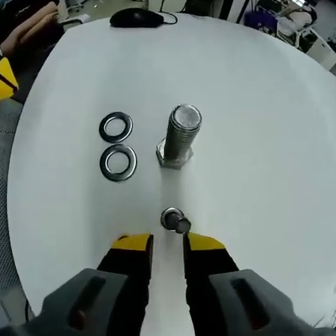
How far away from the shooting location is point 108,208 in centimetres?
13.3

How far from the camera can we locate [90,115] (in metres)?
0.155

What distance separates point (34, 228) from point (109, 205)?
10.0 centimetres

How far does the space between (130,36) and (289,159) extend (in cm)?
31.8

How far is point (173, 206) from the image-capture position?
0.138m

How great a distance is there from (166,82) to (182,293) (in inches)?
9.24

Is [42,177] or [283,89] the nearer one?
[42,177]

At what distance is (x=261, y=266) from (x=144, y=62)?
297 mm

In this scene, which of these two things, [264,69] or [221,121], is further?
[264,69]

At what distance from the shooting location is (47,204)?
126 millimetres

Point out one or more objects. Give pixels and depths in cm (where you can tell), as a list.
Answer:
- white worktop (271, 137): 16.9 cm
- small bolt (174, 220)

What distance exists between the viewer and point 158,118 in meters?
0.159

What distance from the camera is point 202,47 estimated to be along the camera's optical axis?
20.5 cm

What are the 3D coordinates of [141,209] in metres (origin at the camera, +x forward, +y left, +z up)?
(0.135, 0.023, -0.037)

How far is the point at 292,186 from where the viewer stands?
0.509 ft

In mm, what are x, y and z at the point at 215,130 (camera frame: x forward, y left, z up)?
(162, -51, 40)

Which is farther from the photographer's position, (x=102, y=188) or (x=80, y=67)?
(x=80, y=67)

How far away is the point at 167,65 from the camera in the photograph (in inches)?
7.22
